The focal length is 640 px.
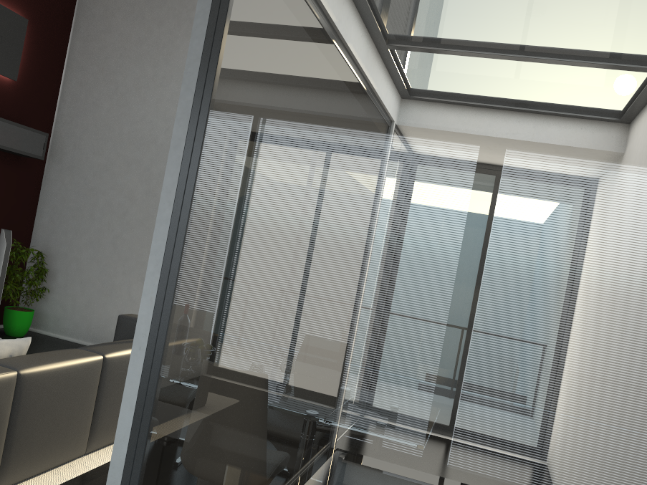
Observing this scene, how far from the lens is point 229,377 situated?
191 cm

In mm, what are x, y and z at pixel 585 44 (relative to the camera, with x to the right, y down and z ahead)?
(697, -529, 1711)

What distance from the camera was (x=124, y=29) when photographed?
24.1ft

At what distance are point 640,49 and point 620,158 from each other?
289mm

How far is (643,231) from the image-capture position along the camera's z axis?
5.40 ft

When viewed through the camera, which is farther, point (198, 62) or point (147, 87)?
point (147, 87)

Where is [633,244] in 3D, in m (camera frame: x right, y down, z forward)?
(0.80, 0.01, 1.65)

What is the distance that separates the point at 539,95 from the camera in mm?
1732

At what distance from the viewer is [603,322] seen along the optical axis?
5.43ft

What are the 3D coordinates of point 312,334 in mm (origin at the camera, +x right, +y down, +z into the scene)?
(-32, 268, 1853)

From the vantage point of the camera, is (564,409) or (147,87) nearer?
(564,409)

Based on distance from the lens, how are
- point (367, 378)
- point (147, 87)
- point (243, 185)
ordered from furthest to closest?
point (147, 87) → point (243, 185) → point (367, 378)

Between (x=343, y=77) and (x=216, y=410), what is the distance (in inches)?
42.1

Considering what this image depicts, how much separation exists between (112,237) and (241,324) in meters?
5.75

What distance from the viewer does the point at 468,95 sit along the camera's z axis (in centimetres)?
178

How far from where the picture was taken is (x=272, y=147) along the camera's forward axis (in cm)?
192

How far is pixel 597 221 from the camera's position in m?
1.68

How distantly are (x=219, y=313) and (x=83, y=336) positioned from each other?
5.91m

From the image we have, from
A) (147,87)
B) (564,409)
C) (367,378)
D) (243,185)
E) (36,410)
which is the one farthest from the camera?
(147,87)

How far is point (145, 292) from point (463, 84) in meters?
1.15

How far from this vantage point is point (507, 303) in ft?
5.64

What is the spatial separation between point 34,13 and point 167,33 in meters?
1.44

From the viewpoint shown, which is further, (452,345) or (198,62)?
(198,62)
